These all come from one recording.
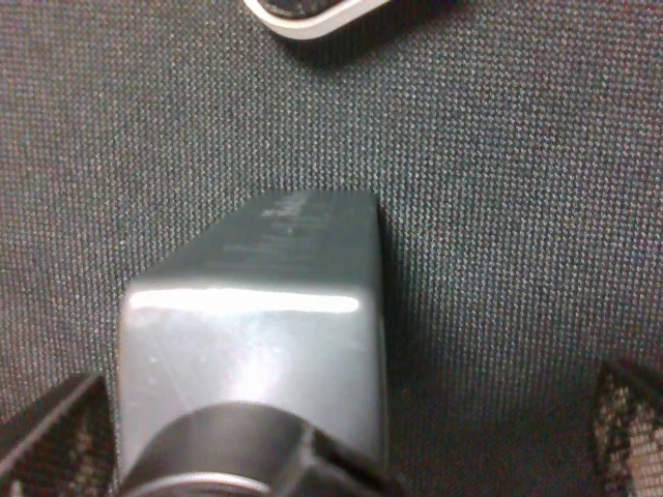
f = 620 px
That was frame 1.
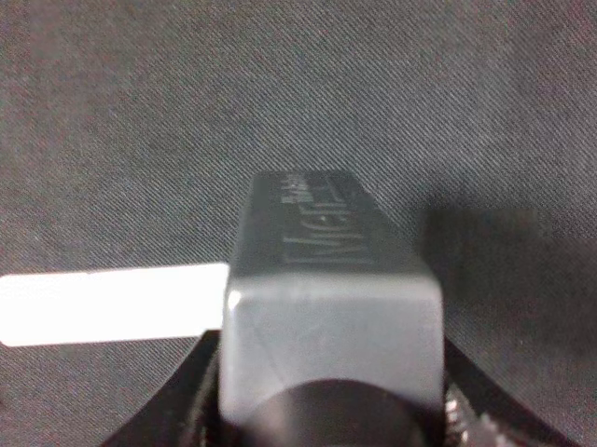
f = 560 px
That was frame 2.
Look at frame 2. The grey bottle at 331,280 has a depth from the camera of 94 millimeters.
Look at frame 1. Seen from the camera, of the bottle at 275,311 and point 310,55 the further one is point 310,55.
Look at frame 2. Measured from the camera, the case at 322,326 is 93 millimeters away.
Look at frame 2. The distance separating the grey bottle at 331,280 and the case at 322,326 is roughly 8 millimeters.
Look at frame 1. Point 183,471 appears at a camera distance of 68 millimeters.
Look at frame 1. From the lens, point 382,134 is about 172 millimeters away.
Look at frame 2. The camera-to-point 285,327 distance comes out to 92 millimeters.
